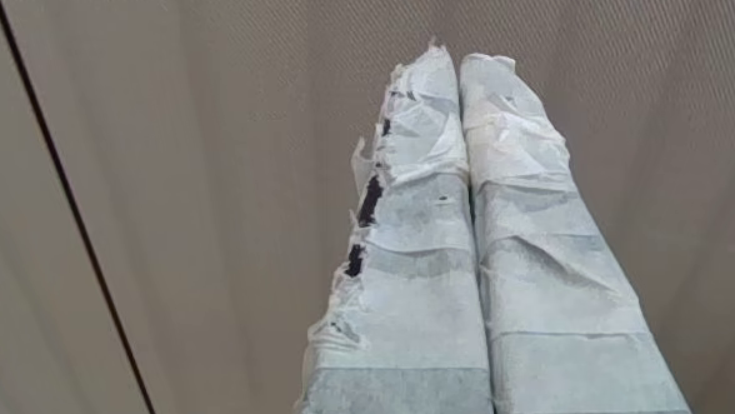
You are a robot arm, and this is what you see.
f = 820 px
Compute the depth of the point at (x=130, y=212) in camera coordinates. Roughly 78.0 cm.
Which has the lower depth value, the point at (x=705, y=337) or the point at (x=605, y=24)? The point at (x=605, y=24) is closer to the camera.
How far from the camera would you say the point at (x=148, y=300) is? Looks like 88.4 cm.
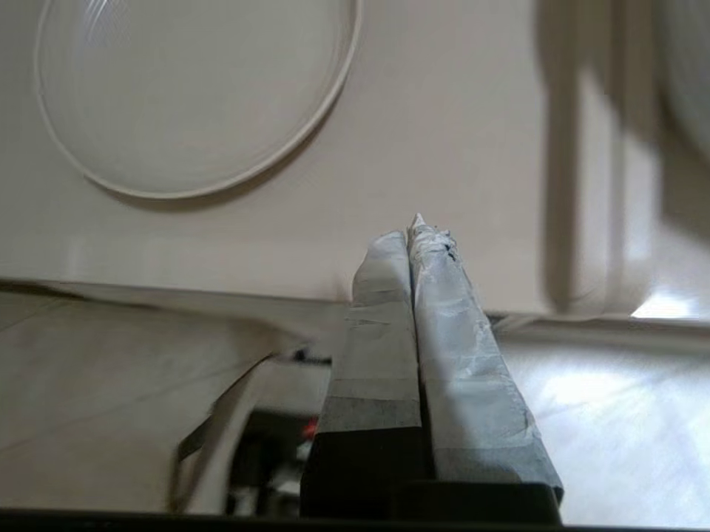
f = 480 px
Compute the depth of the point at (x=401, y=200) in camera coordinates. Roughly 24.2 cm.
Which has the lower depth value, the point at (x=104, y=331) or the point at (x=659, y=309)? The point at (x=659, y=309) is closer to the camera.
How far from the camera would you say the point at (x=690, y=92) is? Looks like 18.7 cm.
